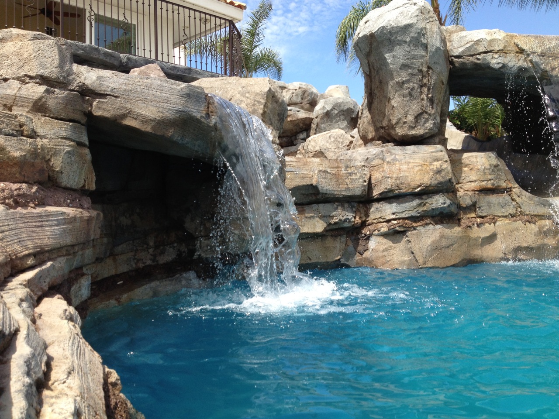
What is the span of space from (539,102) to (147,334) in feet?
28.8

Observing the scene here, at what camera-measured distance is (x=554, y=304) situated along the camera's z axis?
16.7 feet

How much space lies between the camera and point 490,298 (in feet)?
17.7

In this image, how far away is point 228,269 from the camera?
6.74 m

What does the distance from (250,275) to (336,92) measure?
1561cm

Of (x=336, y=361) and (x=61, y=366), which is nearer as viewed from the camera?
(x=61, y=366)

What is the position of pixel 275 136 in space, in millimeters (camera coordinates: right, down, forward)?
(-50, -984, 6797)

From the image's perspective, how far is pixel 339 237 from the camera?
7793 millimetres

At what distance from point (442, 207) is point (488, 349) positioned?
4164 mm

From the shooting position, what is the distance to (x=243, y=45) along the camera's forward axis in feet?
68.7

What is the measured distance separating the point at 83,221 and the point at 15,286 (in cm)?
133

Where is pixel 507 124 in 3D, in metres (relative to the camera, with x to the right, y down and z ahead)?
(5.04, -1.87, 11.09)

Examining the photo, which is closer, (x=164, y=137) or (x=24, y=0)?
(x=164, y=137)

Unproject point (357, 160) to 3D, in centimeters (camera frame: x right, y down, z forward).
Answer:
(126, -78, 806)

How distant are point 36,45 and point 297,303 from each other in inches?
137

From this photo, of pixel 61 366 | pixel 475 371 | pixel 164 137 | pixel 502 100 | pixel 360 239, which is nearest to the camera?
pixel 61 366

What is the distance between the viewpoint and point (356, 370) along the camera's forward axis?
11.4 ft

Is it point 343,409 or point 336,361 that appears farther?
point 336,361

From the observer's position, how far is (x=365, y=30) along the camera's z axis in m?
8.69

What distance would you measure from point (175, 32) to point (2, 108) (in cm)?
1096

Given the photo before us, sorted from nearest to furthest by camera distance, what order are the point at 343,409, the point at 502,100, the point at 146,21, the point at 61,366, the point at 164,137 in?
the point at 61,366 < the point at 343,409 < the point at 164,137 < the point at 502,100 < the point at 146,21

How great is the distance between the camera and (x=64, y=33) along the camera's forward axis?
11.8m

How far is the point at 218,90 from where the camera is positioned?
6926mm
